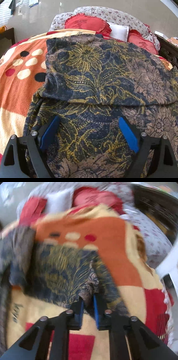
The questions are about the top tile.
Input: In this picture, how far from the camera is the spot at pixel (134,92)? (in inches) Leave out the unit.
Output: 5.7
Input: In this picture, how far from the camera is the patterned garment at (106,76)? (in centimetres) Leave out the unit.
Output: 16.3
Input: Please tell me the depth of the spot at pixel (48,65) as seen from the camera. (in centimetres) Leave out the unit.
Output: 15.0
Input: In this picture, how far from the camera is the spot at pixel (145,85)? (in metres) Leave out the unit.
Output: 0.158
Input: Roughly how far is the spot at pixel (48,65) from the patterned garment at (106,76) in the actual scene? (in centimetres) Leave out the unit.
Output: 11.8
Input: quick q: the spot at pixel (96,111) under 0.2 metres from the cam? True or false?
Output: true
